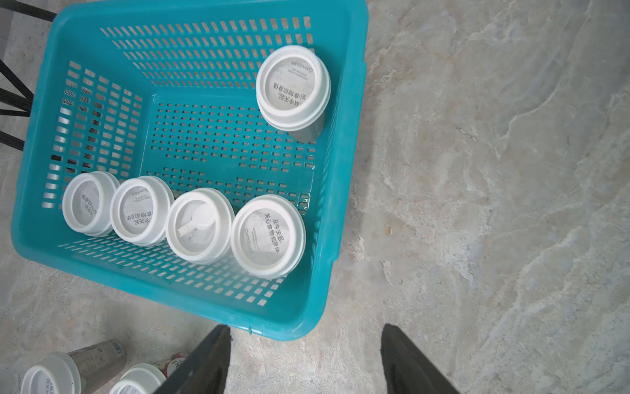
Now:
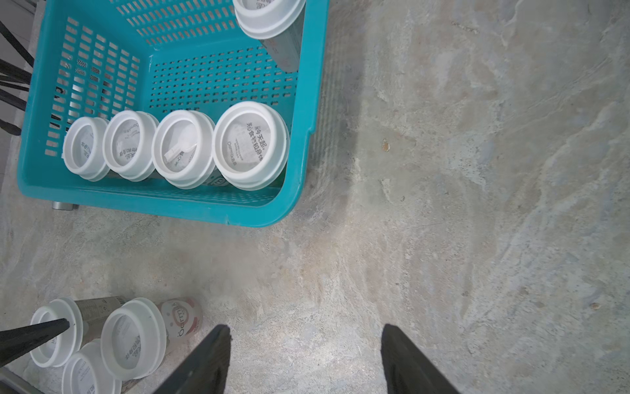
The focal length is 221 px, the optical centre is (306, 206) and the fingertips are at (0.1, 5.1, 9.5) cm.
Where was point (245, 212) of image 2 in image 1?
[270, 324]
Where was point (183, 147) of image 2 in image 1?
[197, 224]
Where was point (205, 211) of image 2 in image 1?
[224, 313]
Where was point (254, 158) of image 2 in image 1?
[270, 249]
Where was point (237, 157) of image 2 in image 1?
[254, 246]
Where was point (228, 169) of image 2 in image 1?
[245, 260]
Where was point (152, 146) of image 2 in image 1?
[166, 221]
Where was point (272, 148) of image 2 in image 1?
[290, 249]
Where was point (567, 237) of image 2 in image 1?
[534, 336]
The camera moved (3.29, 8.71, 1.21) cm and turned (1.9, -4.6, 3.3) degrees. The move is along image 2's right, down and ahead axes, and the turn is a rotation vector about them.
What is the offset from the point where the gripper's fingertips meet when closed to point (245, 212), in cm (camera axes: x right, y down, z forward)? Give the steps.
Same point in image 1: (270, 324)
Lens distortion: small, but non-square pixels can throw off triangulation
Depth by eye ≈ 15.5 cm
Right of the camera = (x − centre x) × depth ÷ focal length = (245 − 306) × 15.5 ÷ 221 = -4.3 cm
Down from the camera = (y − centre y) × depth ÷ focal length = (212 − 206) × 15.5 ÷ 221 = 0.4 cm
Offset = (right, down, depth) − fingertips = (-4.3, 0.4, 15.5) − (0.1, 5.1, 9.5) = (-4.4, -4.7, 6.0) cm
Between the fingers? no
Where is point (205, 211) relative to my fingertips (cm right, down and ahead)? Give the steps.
Same point in image 1: (224, 313)
Lens distortion: small
With the camera's turn undone = (224, 313) rotated by (-1.9, 4.6, -3.3) degrees = (249, 323)
Parallax in y = 323 − 211 = 112 px
Pixels from centre = 323 − 206 = 117 px
Depth = (focal length × move down − pixels from centre × move ahead) ÷ parallax = (221 × 8.71 − 117 × 1.21) ÷ 112 = (1924.91 − 141.57) ÷ 112 = 1783.34 ÷ 112 = 15.9 cm
Right of the camera = (x − centre x) × depth ÷ focal length = (205 − 306) × 15.9 ÷ 221 = -7.3 cm
Down from the camera = (y − centre y) × depth ÷ focal length = (211 − 206) × 15.9 ÷ 221 = 0.4 cm
Offset = (right, down, depth) − fingertips = (-7.3, 0.4, 15.9) − (0.1, 5.1, 9.5) = (-7.4, -4.7, 6.4) cm
Between the fingers? no
